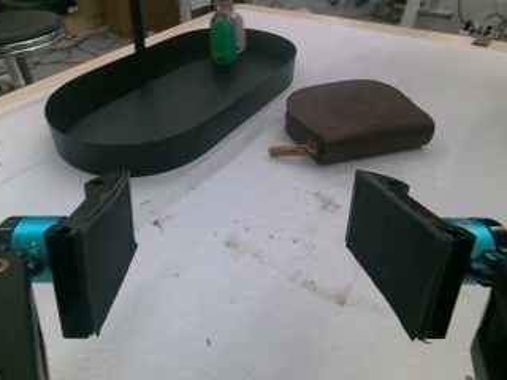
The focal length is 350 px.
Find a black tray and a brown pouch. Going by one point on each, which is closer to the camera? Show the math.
Black tray: at (144, 113), depth: about 33.8 cm
Brown pouch: at (354, 119), depth: about 27.2 cm
Depths: 27.2 < 33.8
Closer to the camera: brown pouch
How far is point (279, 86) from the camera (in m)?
0.354
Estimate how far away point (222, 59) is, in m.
0.417
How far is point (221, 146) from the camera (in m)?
0.293
